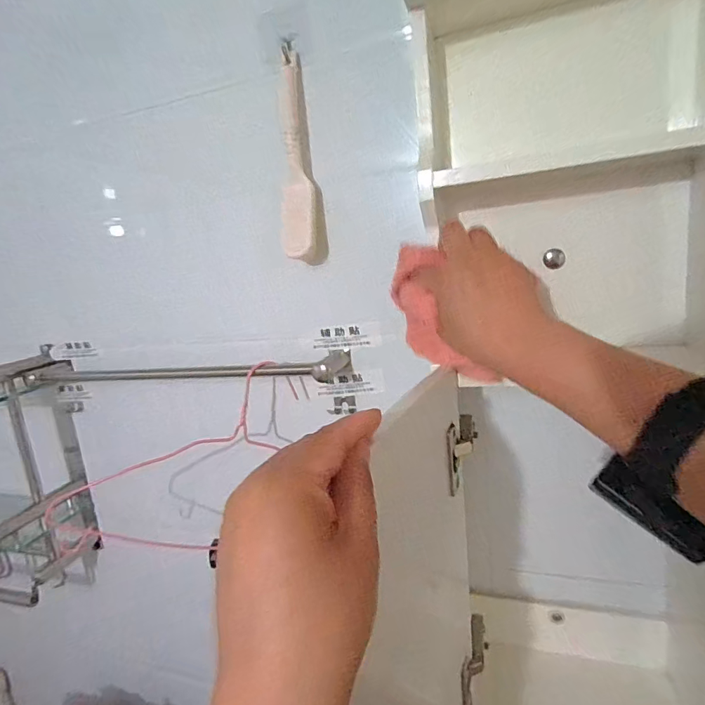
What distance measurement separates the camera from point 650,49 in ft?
1.262

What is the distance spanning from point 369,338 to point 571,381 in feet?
0.912

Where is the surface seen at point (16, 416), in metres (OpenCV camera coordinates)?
(-0.495, 0.094, 0.637)

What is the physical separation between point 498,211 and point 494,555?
401 mm

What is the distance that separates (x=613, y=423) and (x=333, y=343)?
33.7 centimetres

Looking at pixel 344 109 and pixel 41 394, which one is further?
pixel 41 394

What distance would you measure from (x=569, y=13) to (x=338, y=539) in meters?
0.507

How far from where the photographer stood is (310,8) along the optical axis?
1.468 ft

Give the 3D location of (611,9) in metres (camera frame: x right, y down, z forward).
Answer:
(0.234, -0.309, 0.389)

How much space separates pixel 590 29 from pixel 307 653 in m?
0.537

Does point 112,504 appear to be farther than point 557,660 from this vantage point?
Yes

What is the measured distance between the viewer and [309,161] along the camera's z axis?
0.488 meters

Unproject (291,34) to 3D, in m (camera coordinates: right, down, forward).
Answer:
(-0.066, -0.344, 0.466)

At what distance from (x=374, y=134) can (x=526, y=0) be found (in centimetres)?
18.5

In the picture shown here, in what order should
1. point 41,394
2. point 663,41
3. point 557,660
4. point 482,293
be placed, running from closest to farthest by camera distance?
point 482,293
point 663,41
point 557,660
point 41,394

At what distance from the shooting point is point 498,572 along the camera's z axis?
0.526 meters

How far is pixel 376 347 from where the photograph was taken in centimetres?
51.6

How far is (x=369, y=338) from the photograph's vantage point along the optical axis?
0.517 meters

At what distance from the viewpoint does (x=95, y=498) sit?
730 millimetres

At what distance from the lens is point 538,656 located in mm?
508

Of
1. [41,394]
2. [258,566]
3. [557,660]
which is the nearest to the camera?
[258,566]

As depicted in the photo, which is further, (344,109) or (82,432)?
(82,432)

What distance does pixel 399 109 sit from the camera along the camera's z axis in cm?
44.9
